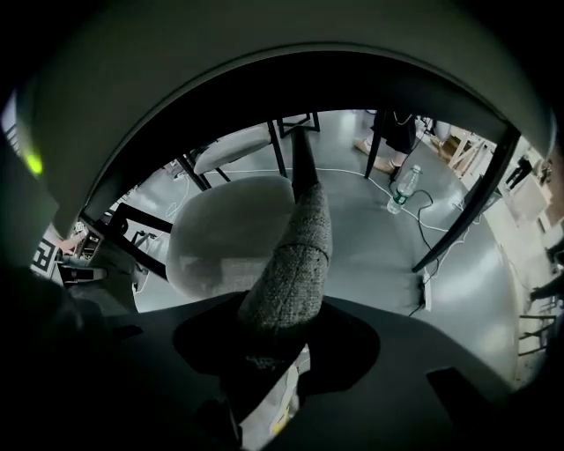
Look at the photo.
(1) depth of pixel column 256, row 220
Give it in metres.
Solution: ~0.254 metres
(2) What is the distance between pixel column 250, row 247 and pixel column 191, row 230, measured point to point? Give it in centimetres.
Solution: ~16.9 centimetres
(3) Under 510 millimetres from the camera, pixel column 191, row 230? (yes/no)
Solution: yes
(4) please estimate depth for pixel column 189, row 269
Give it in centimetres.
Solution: ~28.3 centimetres
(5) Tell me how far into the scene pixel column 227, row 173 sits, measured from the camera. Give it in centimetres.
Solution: ~126.1 centimetres
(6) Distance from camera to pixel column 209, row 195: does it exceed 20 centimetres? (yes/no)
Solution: yes
